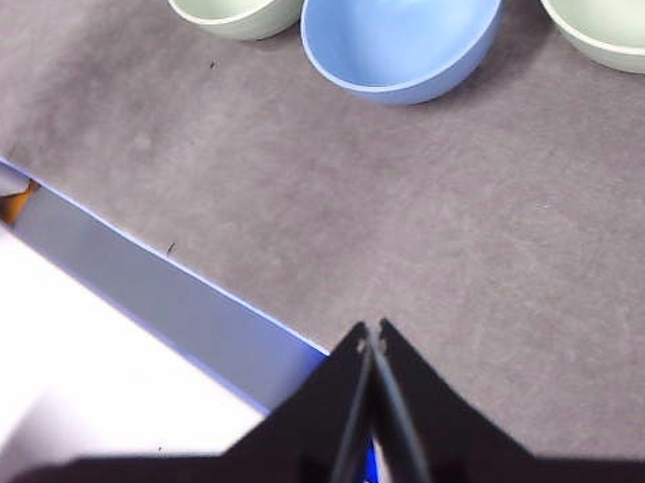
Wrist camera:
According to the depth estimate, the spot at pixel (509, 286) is 348 mm from the camera.
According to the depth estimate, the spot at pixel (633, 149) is 341 mm from the camera.
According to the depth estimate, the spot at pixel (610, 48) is 302 mm from the camera.
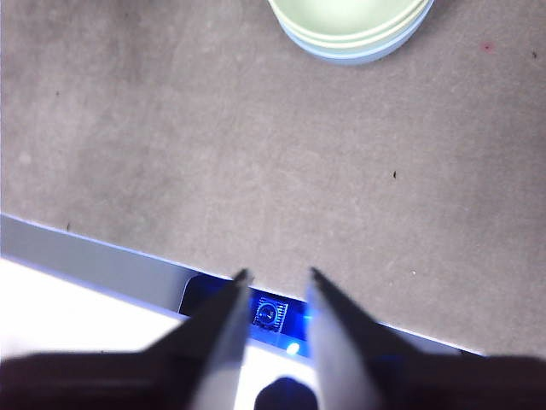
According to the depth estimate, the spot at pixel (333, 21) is 368 mm from the camera.
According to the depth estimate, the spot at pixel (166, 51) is 416 mm from the camera.
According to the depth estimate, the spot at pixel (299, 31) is 295 mm from the camera.
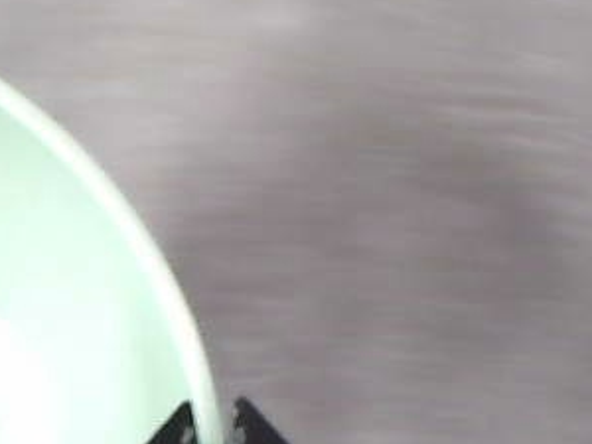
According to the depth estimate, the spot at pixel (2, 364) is 169 mm from the camera.
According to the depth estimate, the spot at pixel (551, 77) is 292 mm from the camera.
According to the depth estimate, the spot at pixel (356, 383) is 268 mm from the camera.
